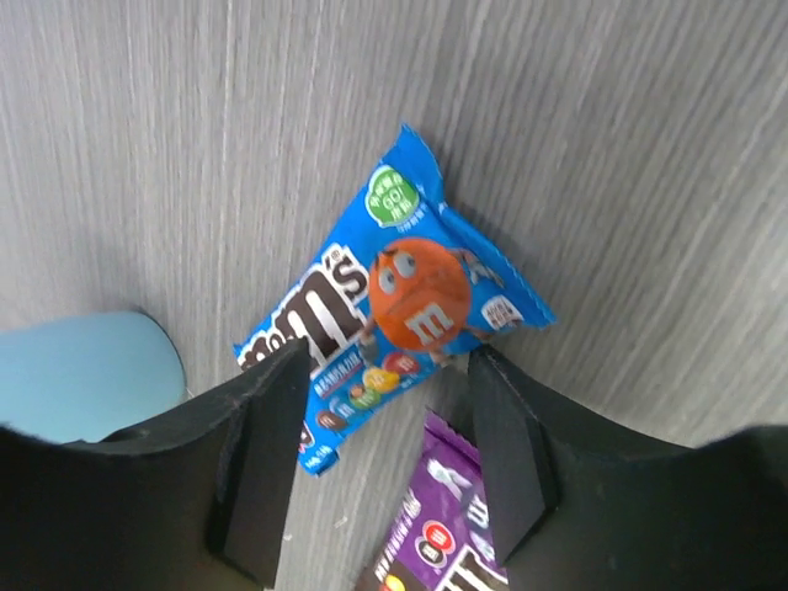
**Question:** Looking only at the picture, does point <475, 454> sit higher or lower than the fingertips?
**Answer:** lower

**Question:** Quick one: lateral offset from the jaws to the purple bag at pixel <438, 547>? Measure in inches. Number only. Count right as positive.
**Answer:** +0.7

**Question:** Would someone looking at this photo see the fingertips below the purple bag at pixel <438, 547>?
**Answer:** no

